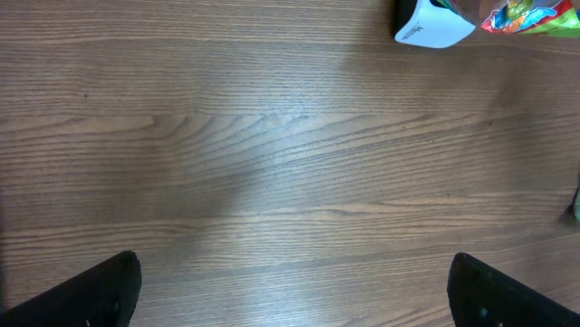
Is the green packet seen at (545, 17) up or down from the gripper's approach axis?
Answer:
up
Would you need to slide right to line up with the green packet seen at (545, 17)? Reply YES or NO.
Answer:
YES
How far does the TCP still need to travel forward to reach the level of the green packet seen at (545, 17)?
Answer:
roughly 0.21 m
